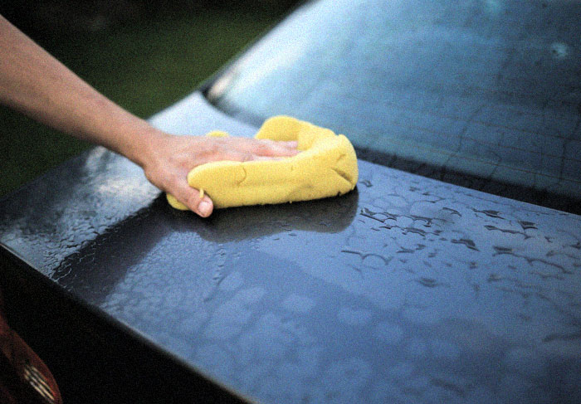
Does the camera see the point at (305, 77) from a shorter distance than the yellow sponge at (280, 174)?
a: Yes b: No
b
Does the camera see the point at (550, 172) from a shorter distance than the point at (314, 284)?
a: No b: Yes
a
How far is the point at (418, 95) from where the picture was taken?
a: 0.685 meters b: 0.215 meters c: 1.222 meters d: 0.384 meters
a
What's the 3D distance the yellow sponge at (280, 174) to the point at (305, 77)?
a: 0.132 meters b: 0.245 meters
b
